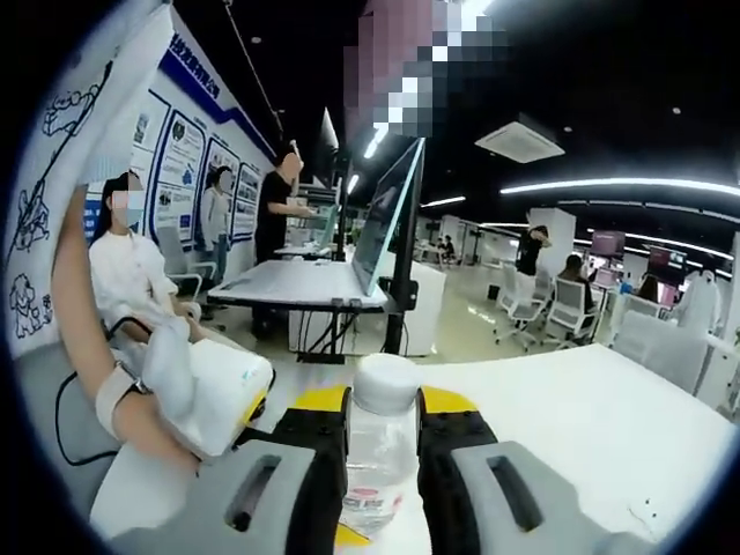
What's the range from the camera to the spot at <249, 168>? Approx. 3.13 meters.
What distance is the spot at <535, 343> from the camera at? Approx. 2.68 meters.
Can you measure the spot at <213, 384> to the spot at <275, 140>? Approx. 4.99 meters.
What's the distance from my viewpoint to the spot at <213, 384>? Approx. 0.09 meters.
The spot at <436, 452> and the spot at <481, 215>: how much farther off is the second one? Approx. 5.05 meters.
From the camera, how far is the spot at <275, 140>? Approx. 3.79 meters.
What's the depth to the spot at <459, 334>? Approx. 2.83 meters.
